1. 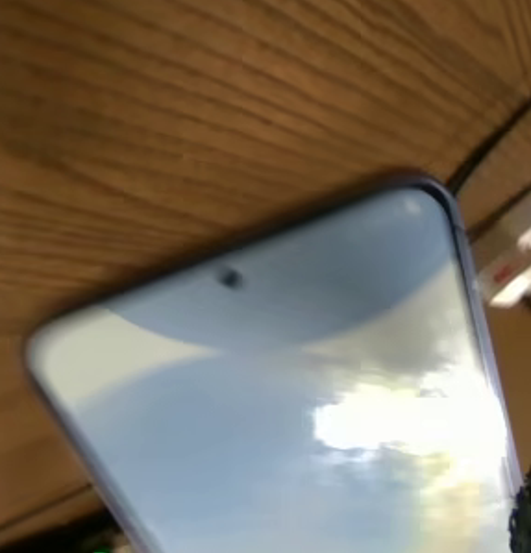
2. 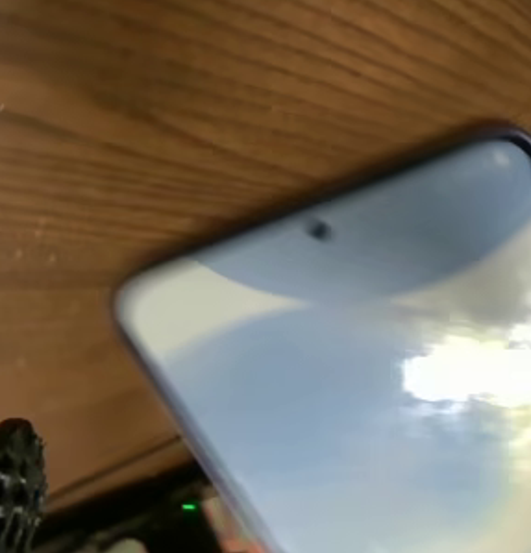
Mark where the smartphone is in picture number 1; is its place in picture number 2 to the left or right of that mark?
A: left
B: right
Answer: B
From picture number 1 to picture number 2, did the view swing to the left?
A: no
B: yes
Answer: B
